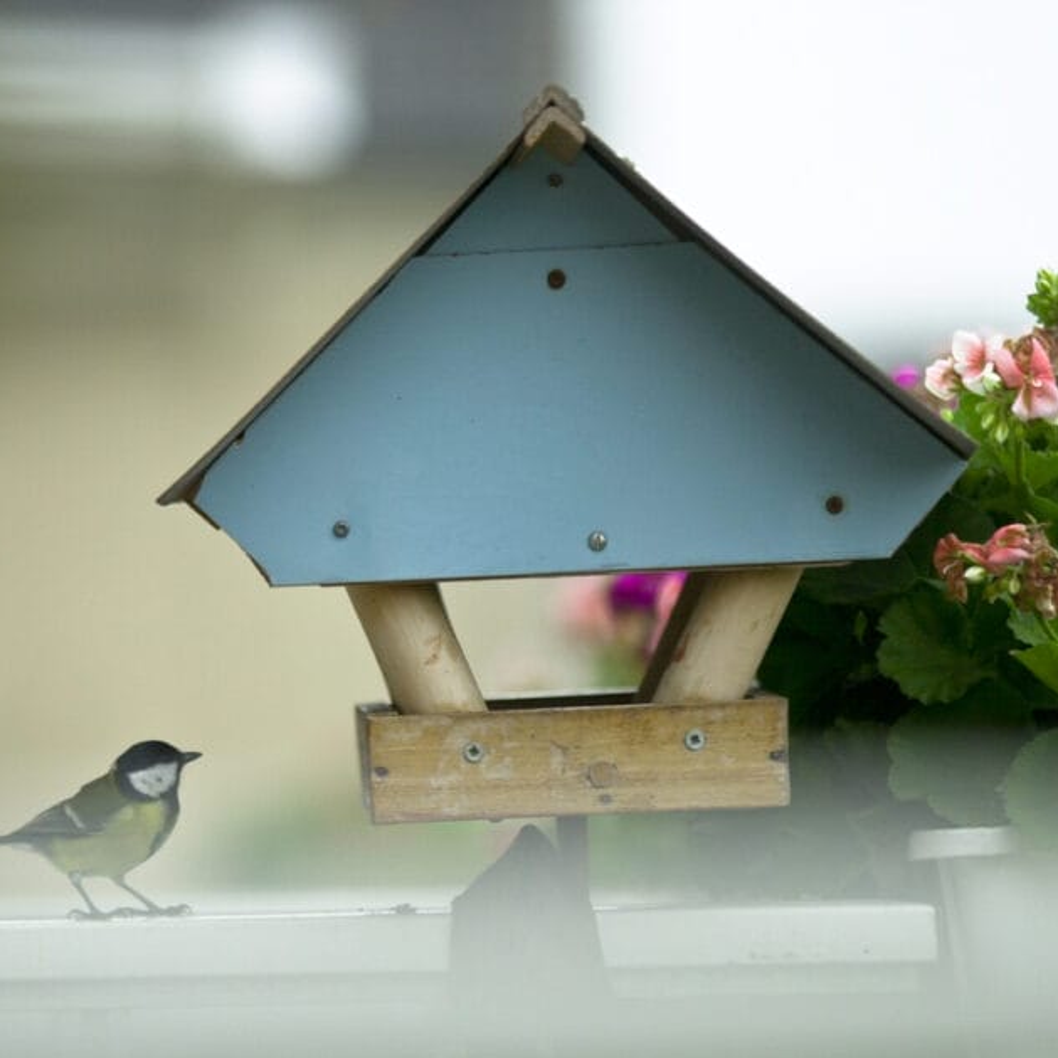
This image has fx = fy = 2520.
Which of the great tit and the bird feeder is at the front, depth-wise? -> bird feeder
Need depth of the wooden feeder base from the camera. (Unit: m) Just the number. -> 1.114
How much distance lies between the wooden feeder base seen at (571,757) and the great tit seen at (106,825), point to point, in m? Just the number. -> 0.280
